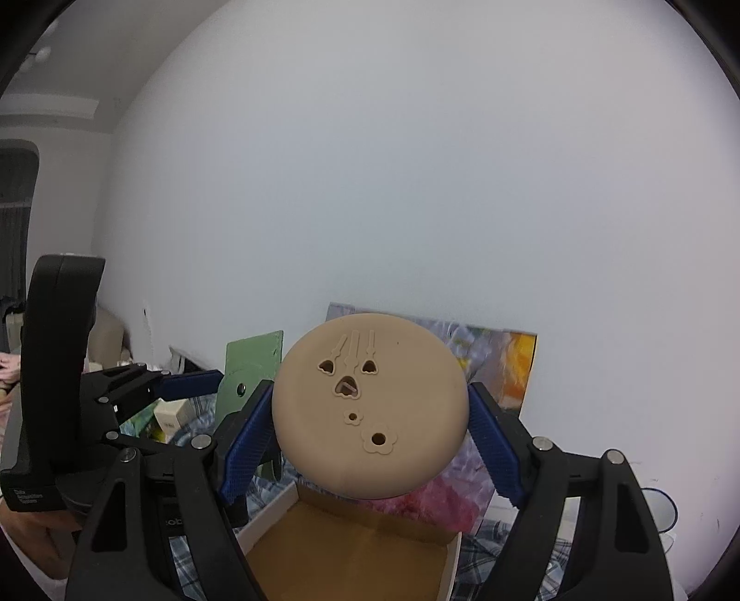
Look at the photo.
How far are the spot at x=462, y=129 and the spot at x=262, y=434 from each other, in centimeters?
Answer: I get 42.2 cm.
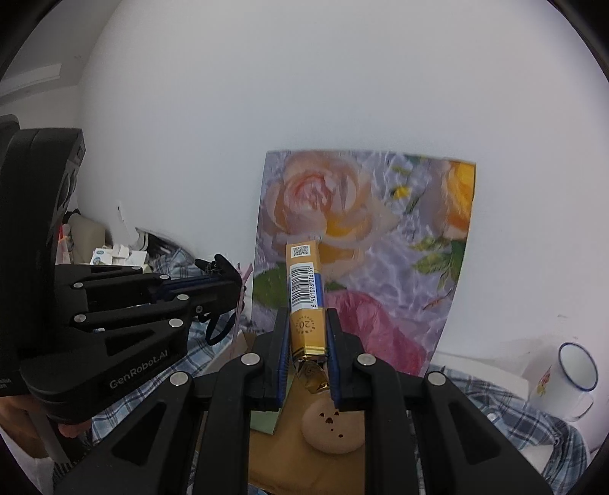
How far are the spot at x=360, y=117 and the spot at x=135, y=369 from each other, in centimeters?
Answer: I get 33.6 cm.
